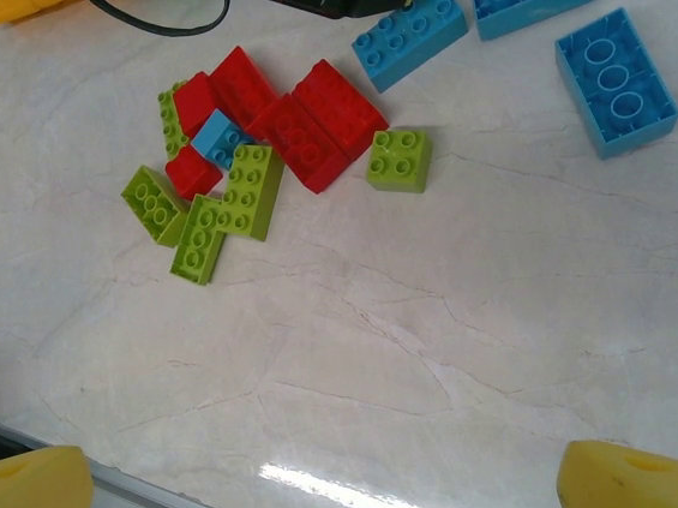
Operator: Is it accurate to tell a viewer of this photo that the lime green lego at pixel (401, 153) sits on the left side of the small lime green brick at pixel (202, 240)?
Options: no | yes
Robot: no
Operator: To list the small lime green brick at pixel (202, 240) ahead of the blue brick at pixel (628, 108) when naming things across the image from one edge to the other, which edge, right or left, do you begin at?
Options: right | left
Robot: left
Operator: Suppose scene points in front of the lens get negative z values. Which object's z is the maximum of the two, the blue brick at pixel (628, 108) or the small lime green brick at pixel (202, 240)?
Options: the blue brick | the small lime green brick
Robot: the blue brick
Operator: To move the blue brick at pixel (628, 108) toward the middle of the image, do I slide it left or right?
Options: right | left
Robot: left
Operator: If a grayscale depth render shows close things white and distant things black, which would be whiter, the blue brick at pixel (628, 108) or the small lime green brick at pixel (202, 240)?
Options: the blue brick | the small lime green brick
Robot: the blue brick
